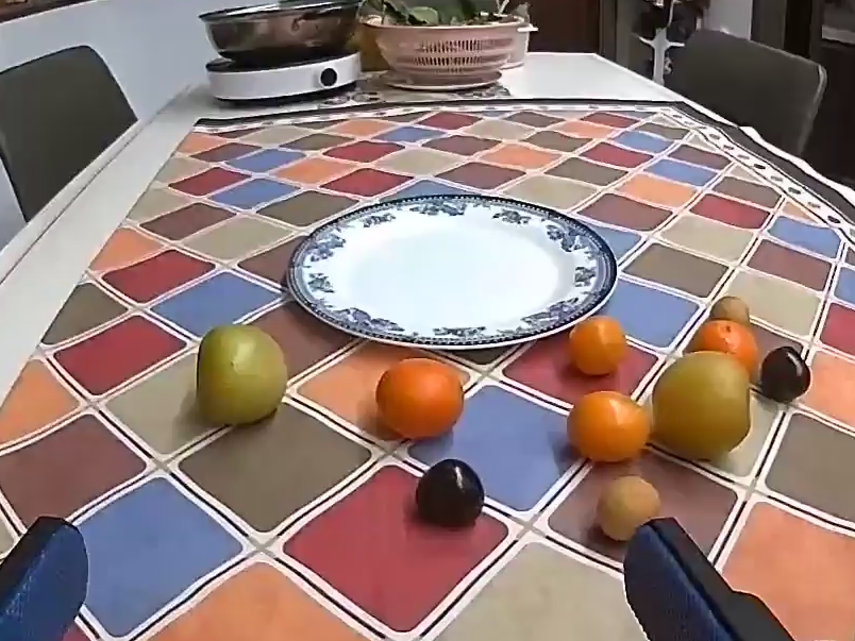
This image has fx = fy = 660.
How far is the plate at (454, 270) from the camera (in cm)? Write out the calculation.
Physical size: about 21.5 cm
Opposite edges: (287, 271), (617, 271)
Size in pixels = 617 - 287 = 330 px
Distance from the camera = focal length * physical size / size in pixels = 660 * 21.5 / 330 = 43.0 cm
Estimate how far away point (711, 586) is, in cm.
8.1
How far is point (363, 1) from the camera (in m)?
0.94
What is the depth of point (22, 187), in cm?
84.1
